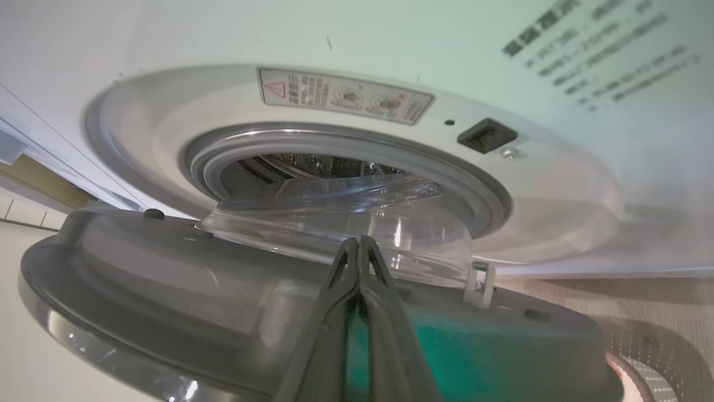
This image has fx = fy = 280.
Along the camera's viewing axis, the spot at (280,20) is 76 mm out.
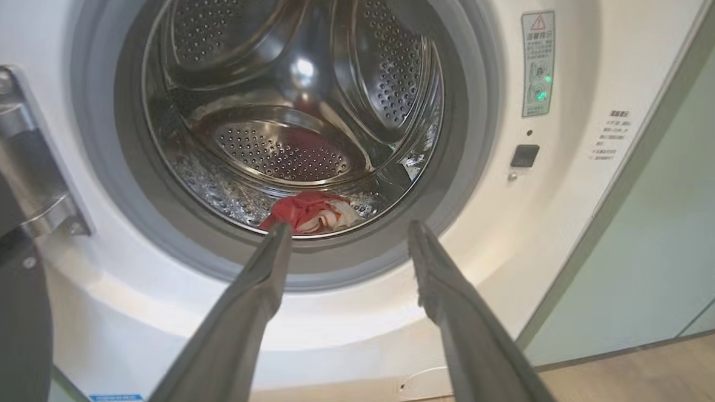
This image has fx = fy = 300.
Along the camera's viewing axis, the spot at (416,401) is 540 mm out.
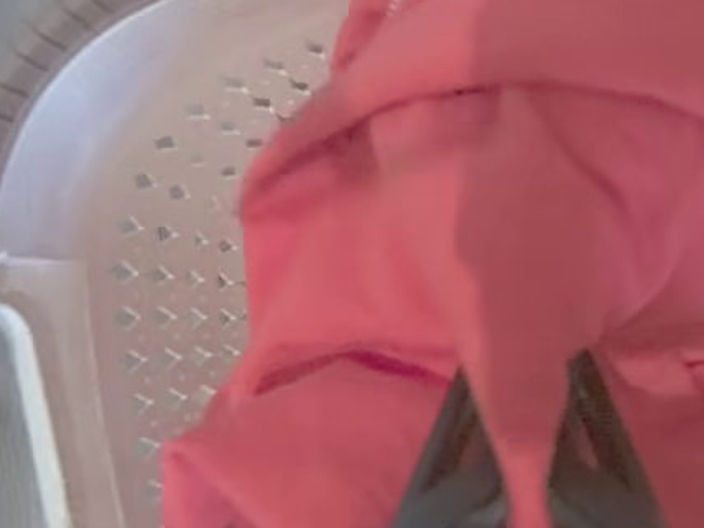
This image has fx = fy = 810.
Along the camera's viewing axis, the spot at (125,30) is 219 mm out.
